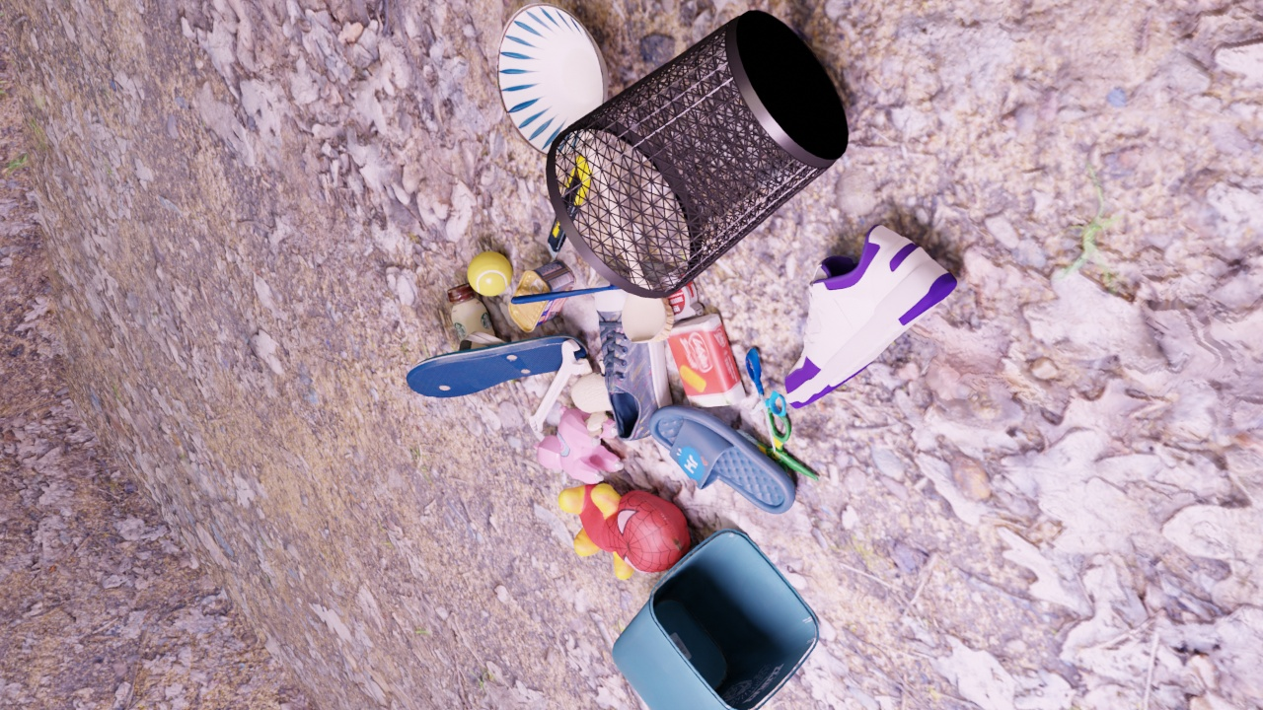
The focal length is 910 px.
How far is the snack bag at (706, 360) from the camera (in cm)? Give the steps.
Edge pixels: (690, 318), (720, 406)
Real size parallel to the image plane ≈ 11.7 cm
Size in the image = √((720 − 690)² + (406 − 318)²) = 93 px
Distance from the camera = focal length × real size / size in the image = 910 × 11.7 / 93 = 114.5 cm
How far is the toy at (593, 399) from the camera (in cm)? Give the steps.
Edge pixels: (583, 374), (600, 435)
Real size parallel to the image plane ≈ 8.9 cm
Size in the image = √((600 − 583)² + (435 − 374)²) = 63 px
Distance from the camera = focal length × real size / size in the image = 910 × 8.9 / 63 = 128.6 cm
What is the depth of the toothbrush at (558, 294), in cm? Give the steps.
Edge pixels: (510, 301), (617, 286)
Real size parallel to the image plane ≈ 14.2 cm
Size in the image = √((617 − 510)² + (301 − 286)²) = 108 px
Distance from the camera = focal length × real size / size in the image = 910 × 14.2 / 108 = 119.6 cm
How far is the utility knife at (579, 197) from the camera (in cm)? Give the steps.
Edge pixels: (586, 159), (551, 252)
Real size parallel to the image plane ≈ 13.3 cm
Size in the image = √((586 − 551)² + (252 − 159)²) = 99 px
Distance from the camera = focal length × real size / size in the image = 910 × 13.3 / 99 = 122.3 cm
